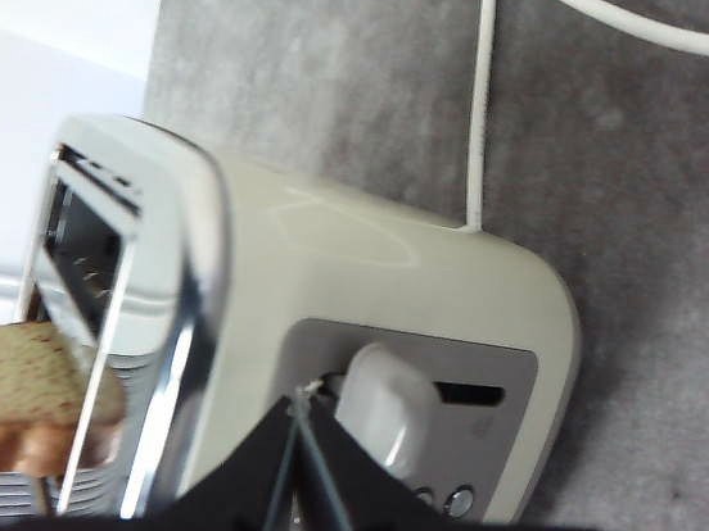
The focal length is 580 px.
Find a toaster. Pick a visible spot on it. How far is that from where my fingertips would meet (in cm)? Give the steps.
Where the fingertips would meet: at (307, 406), depth ≈ 13.4 cm
Toaster: at (227, 280), depth ≈ 14.6 cm
Forward = object depth - fingertip depth = 14.6 - 13.4 = 1.2 cm
Right of the fingertips ≈ -2.0 cm
Down from the fingertips ≈ -3.0 cm
Straight-line distance = √(forward² + right² + down²) = √(1.2² + (-2.0)² + (-3.0)²) = 3.8 cm
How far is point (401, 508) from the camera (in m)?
0.08
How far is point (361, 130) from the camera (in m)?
0.40
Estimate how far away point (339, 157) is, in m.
0.42
